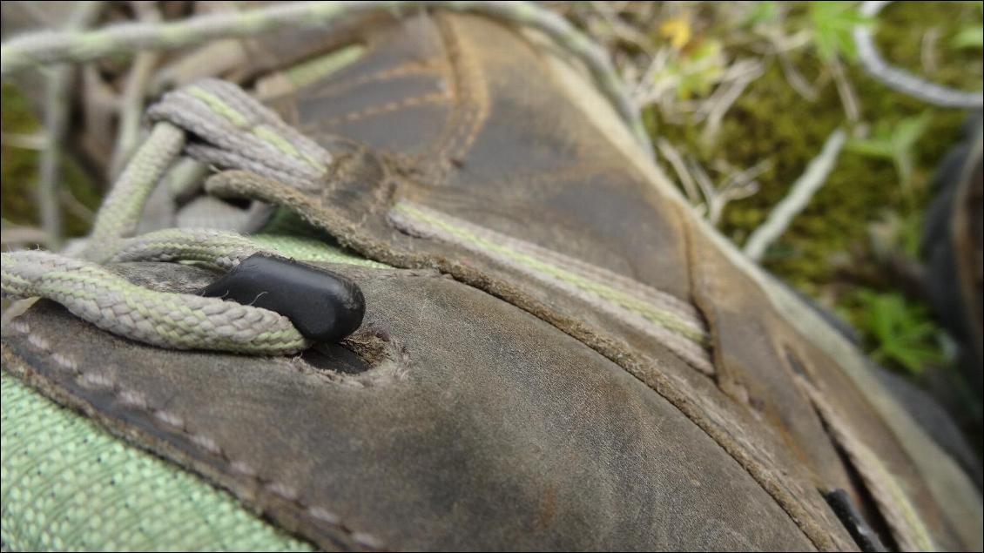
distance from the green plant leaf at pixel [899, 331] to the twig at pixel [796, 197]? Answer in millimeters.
Best guess: 42mm.
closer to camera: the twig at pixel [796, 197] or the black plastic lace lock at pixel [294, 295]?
Pretty sure it's the black plastic lace lock.
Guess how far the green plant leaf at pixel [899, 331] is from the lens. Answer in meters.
Its depth is about 0.28m.
